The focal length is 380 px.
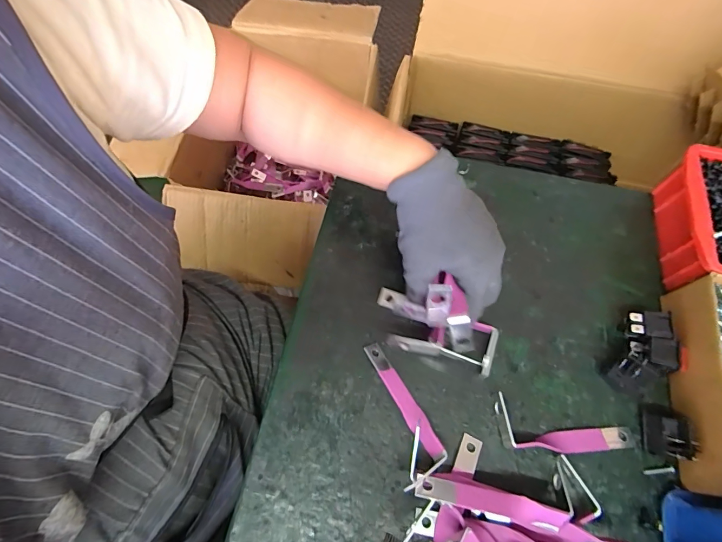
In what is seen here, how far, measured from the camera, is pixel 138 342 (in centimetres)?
24.0

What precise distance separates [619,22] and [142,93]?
0.79m

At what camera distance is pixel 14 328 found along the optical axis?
182 millimetres

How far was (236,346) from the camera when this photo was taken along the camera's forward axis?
0.42m

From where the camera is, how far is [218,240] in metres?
0.60

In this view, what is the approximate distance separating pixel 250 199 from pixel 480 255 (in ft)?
1.28

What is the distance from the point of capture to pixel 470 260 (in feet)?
0.91

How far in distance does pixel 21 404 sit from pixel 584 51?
91.8 cm

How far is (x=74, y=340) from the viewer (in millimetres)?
206

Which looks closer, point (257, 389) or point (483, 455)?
point (483, 455)

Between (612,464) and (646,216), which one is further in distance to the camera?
(646,216)

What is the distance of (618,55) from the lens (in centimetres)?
69.7

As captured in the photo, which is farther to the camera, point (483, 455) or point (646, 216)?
point (646, 216)

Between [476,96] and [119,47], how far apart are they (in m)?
0.63

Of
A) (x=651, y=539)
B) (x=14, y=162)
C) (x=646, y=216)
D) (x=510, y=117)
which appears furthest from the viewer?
(x=510, y=117)

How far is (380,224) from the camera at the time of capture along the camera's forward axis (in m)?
0.38

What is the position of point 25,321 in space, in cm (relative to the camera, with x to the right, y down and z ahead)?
(-16.2, 2.4, 18.5)

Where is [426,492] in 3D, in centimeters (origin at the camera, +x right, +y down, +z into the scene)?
(4.5, 15.2, 26.2)

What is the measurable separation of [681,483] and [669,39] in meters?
0.72

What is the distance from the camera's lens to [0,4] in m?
0.15

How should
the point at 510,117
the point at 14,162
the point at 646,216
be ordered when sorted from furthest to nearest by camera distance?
the point at 510,117, the point at 646,216, the point at 14,162

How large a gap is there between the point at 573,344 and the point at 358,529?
0.754 ft

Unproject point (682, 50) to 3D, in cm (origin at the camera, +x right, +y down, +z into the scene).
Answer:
(54.7, -37.4, 64.8)
